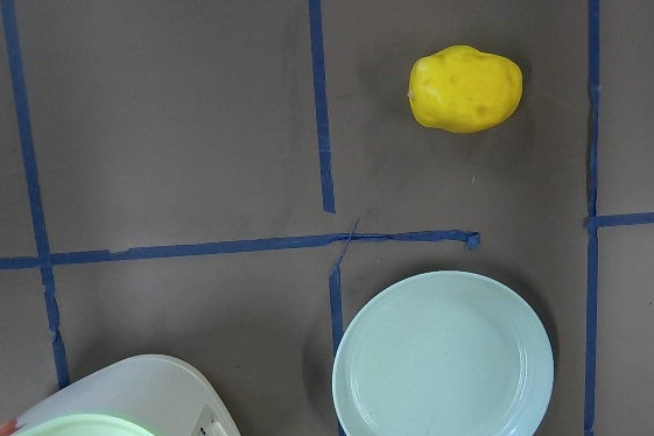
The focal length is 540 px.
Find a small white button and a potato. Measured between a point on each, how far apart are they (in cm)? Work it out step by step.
Small white button: pixel (215, 433), depth ≈ 40.9 cm
Potato: pixel (466, 88), depth ≈ 41.1 cm
Offset in the image plane ≈ 32.5 cm
Depth offset = 41.1 − 40.9 = 0.2 cm
Straight-line distance = √(offset in the image plane² + depth offset²) = √(32.5² + 0.2²) = 32.5 cm
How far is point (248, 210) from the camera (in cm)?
46.6
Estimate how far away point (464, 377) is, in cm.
50.0
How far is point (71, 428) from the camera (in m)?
0.317
